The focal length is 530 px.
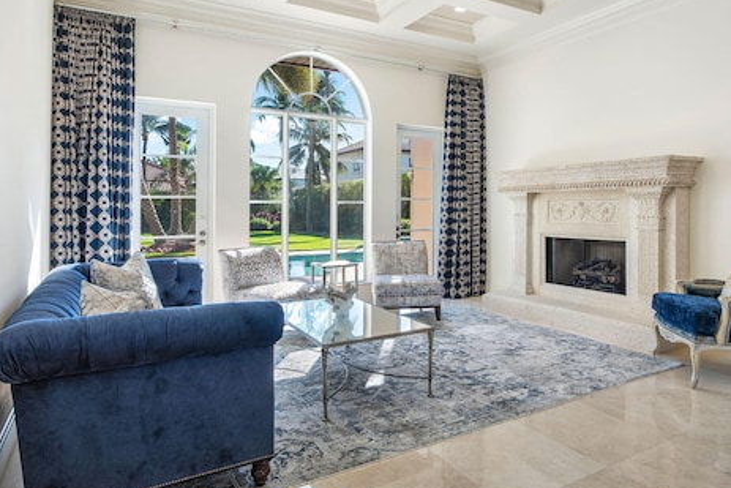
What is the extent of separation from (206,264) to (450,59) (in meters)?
3.82

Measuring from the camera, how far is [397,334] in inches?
125

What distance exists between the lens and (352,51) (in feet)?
19.5

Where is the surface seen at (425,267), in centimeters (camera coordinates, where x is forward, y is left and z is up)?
(578, -67, -26)

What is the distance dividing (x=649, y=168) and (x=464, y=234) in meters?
2.66

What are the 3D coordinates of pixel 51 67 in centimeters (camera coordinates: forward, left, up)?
(455, 255, 145)

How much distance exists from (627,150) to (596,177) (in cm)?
47

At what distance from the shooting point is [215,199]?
5.39m

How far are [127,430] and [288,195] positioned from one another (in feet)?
13.3

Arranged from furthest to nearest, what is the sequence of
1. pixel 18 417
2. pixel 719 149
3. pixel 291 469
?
pixel 719 149, pixel 291 469, pixel 18 417

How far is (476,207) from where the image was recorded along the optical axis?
668 cm

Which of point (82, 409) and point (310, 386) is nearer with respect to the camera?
point (82, 409)

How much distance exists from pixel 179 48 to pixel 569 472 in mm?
4898

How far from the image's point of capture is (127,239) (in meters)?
4.95

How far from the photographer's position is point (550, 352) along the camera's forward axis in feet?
13.5

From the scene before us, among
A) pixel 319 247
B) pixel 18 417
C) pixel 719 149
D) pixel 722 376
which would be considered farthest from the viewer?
pixel 319 247

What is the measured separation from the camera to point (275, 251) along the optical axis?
17.1ft

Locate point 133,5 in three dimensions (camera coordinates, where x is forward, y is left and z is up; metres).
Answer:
(4.94, 2.08, 2.16)

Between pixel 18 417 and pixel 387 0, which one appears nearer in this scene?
pixel 18 417

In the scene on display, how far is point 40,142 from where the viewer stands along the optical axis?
393 centimetres

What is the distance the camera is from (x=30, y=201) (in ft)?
11.5

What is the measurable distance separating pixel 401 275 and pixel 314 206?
132 centimetres

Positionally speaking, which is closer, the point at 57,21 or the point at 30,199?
the point at 30,199
